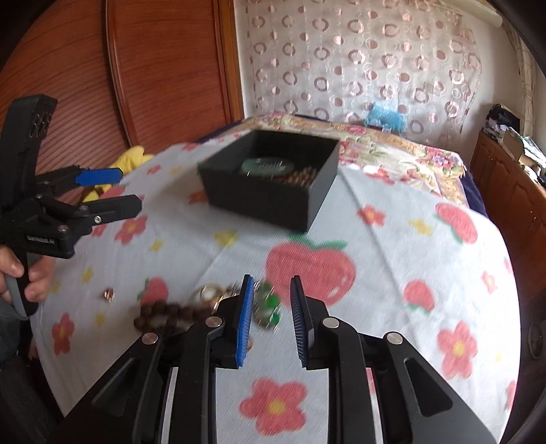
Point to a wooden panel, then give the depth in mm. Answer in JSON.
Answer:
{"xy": [164, 68], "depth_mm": 684}

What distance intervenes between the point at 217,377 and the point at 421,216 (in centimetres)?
27.3

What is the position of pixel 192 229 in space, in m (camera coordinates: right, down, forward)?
(-0.089, -0.001, 0.224)

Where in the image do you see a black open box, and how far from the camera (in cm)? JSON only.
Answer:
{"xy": [273, 191], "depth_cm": 18.6}

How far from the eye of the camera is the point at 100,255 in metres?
0.20

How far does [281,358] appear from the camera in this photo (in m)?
0.13

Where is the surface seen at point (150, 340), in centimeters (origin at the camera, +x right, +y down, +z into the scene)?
(-4.6, 4.2, 6.1)

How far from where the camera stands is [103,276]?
180 millimetres

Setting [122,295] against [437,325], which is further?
[122,295]

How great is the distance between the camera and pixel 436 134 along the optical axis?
1.32 m

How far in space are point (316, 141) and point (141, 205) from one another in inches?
8.65

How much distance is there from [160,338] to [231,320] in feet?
0.10

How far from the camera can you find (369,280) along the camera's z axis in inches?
6.44

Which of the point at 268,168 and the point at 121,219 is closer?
the point at 121,219

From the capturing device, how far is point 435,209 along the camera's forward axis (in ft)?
0.72

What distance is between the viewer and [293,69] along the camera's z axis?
159.4 cm

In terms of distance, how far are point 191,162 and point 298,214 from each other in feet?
0.86

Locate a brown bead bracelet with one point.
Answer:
(164, 316)

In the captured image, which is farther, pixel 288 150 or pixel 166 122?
pixel 166 122

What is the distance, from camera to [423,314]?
132mm
